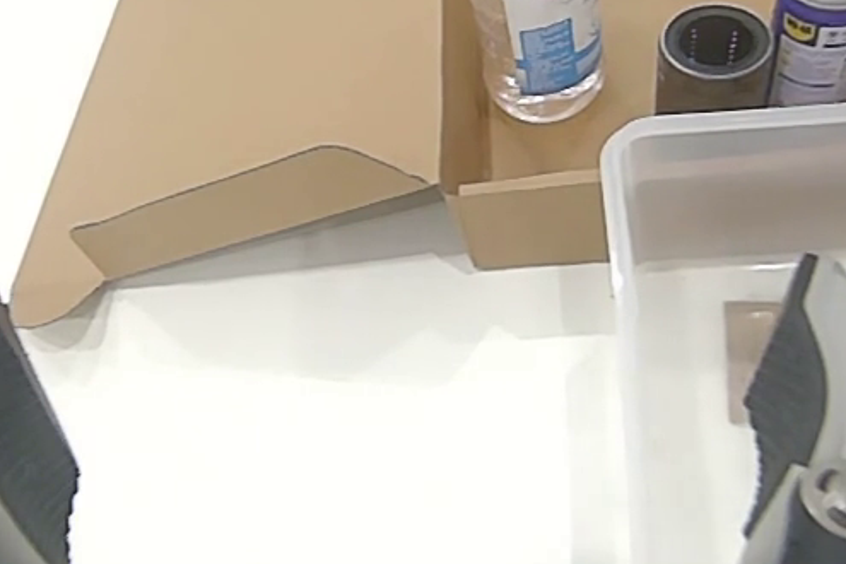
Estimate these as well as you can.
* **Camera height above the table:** 14 inches.
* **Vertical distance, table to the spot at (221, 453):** 0 inches.
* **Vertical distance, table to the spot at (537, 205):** 2 inches.
